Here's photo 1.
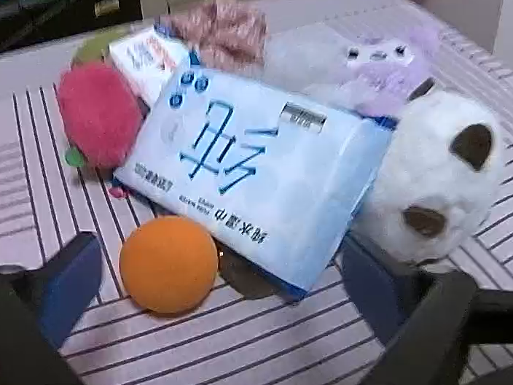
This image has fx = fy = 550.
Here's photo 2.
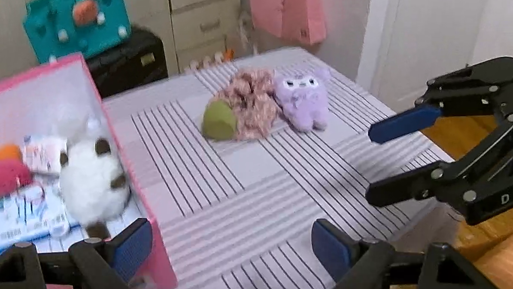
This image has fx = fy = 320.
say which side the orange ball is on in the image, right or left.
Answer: left
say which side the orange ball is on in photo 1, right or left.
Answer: left
